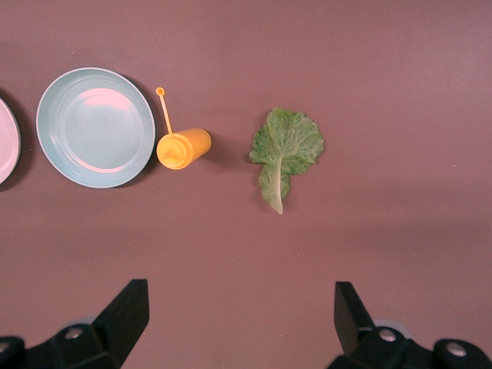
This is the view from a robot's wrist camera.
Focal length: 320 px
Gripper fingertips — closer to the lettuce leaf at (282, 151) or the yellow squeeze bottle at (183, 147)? yellow squeeze bottle
